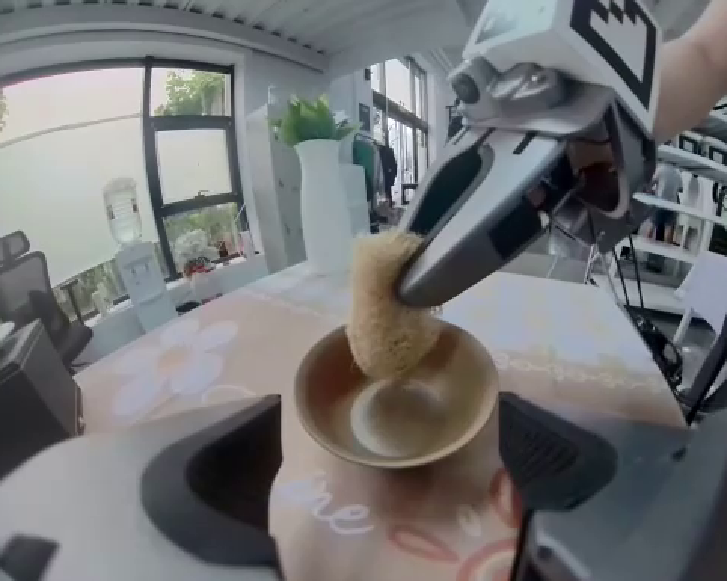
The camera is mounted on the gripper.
**I'd like the distance from the camera to the bowl @ (x=424, y=429).**
12.6 cm

**How much further from the lens than the spot at (x=471, y=379) is the spot at (x=281, y=222)?**
203.5 cm

**Checking: how far is the spot at (x=444, y=288) from my camera right now?**
11.5 cm

**Can you measure the spot at (x=548, y=304) to the bowl @ (x=424, y=429)?**
24.9 cm

